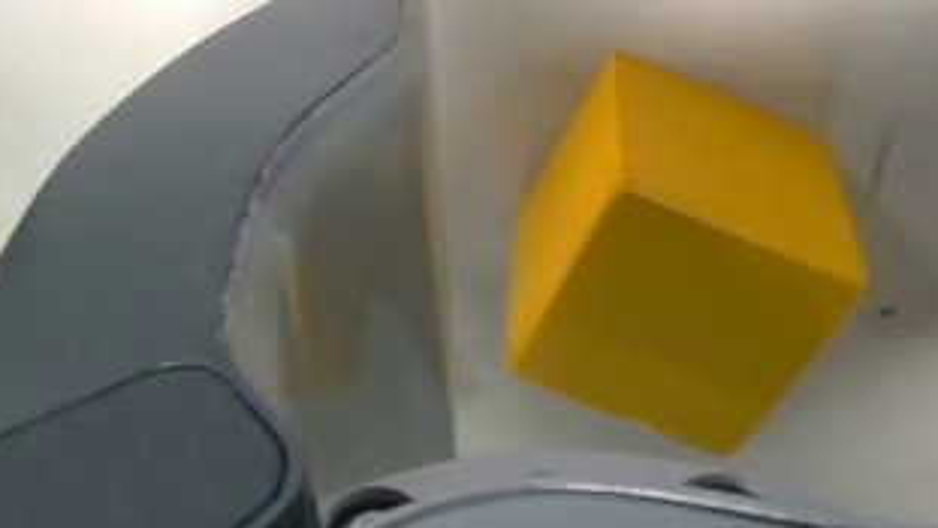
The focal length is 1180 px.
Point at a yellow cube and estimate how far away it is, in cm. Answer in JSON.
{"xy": [686, 239], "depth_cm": 16.4}
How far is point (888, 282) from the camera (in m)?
0.213
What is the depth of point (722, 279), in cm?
16.6
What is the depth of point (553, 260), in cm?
18.0
